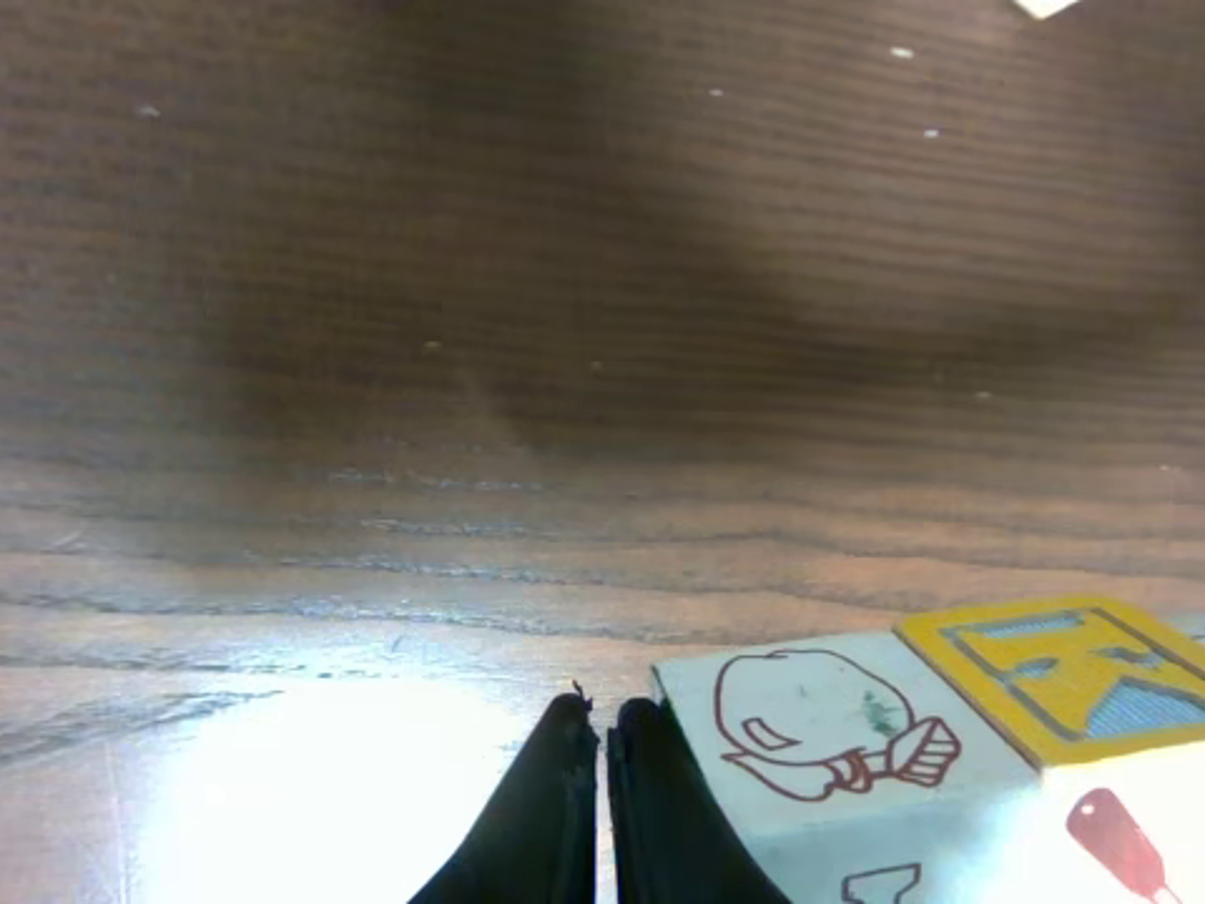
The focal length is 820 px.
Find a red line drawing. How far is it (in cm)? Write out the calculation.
Position in the image: (822, 739)
Endpoints: (719, 726), (947, 726)
Span in the image = 947 - 719 = 228 px
True span ~ 2.4 cm
Distance = focal length * true span / span in the image = 820 * 2.4 / 228 = 8.6 cm
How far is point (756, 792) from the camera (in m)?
0.077
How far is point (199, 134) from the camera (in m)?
0.134
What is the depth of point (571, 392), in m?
0.157
